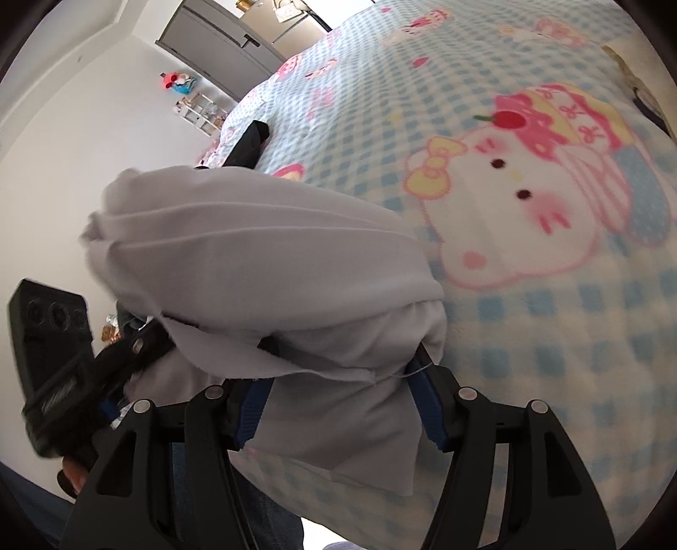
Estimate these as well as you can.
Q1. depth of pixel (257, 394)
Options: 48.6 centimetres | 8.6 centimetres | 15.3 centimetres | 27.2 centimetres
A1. 8.6 centimetres

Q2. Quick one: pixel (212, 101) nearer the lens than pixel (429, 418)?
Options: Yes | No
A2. No

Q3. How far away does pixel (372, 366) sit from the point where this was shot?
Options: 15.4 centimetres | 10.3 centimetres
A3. 10.3 centimetres

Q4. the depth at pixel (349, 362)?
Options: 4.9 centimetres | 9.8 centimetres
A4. 9.8 centimetres

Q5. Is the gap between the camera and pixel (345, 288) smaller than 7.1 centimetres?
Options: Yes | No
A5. No

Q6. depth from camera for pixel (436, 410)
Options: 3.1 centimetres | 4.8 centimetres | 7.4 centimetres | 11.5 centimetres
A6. 7.4 centimetres

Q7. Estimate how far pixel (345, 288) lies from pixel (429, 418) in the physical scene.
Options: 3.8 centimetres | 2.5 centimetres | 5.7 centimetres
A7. 5.7 centimetres

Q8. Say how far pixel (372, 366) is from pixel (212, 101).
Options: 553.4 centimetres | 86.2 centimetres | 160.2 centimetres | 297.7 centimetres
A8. 297.7 centimetres

